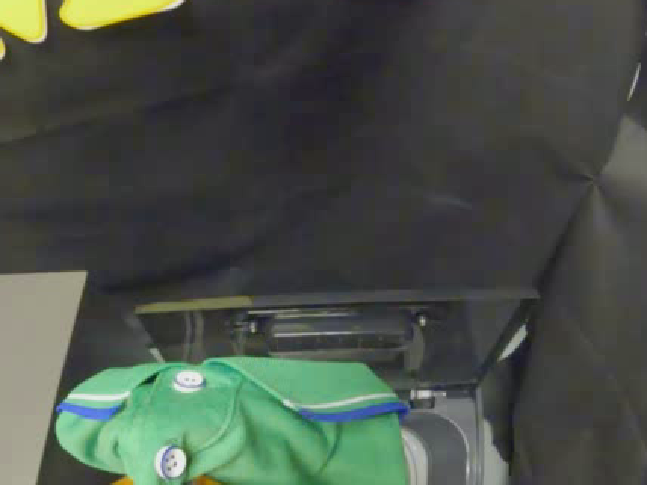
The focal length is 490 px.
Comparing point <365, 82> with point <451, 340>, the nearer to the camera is point <451, 340>.
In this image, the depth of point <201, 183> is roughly 77.8 cm.
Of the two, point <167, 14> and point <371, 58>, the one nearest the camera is point <167, 14>.
